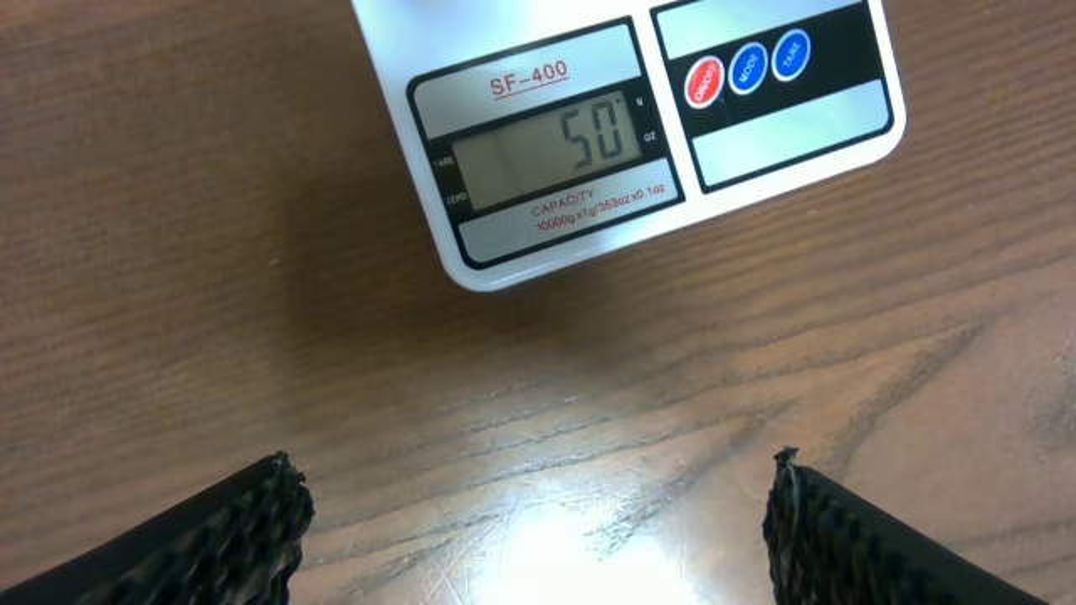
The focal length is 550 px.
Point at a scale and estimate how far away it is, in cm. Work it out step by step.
Pixel: (602, 120)
Edges: (402, 145), (895, 145)
Apparent span = 895 - 402 = 493 px
Actual span ≈ 15.0 cm
Distance from the camera = focal length × actual span / apparent span = 550 × 15.0 / 493 = 16.7 cm
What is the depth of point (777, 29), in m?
0.160
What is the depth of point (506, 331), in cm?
16.8
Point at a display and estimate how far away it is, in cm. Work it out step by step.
Pixel: (577, 140)
Edges: (462, 177), (632, 122)
Apparent span = √((632 - 462)² + (177 - 122)²) = 179 px
Actual span ≈ 5.1 cm
Distance from the camera = focal length × actual span / apparent span = 550 × 5.1 / 179 = 15.7 cm
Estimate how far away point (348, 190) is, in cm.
16.4
